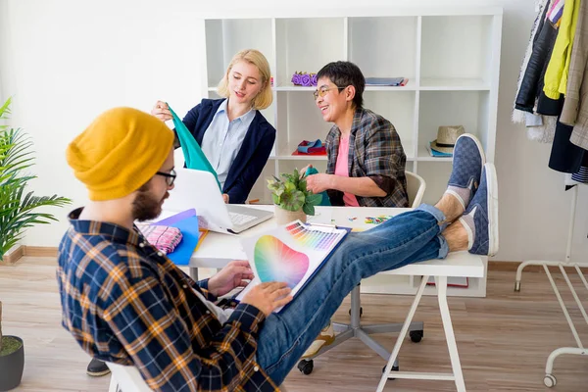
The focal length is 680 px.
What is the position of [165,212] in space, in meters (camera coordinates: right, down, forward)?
(-0.47, 0.06, 2.46)

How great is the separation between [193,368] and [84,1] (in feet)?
10.5

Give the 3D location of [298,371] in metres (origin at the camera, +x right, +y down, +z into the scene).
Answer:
(0.02, 0.76, 2.92)

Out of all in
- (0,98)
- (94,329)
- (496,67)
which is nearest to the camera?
(94,329)

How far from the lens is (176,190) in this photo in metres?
2.32

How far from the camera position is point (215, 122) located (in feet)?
11.2

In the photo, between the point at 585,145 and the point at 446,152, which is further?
the point at 446,152

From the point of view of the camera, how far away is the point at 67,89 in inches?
165

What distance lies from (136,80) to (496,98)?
6.92 feet

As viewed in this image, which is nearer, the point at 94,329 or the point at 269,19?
the point at 94,329

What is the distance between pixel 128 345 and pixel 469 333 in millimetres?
2184

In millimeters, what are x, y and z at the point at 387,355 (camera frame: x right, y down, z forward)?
(399, 679, 2895)

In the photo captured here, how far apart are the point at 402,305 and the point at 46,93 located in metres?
2.51

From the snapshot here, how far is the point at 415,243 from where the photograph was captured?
2.09 meters

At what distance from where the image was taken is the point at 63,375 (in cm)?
290

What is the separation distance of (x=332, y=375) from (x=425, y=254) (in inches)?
39.0

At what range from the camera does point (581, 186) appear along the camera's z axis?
3910mm

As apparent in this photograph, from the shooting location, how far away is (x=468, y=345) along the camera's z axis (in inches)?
123

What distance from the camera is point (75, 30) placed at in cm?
411

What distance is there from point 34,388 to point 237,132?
148 centimetres

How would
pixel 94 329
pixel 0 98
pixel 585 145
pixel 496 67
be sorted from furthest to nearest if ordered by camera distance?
pixel 0 98 → pixel 496 67 → pixel 585 145 → pixel 94 329

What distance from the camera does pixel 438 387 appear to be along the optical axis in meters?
2.76

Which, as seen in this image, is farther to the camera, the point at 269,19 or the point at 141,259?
the point at 269,19
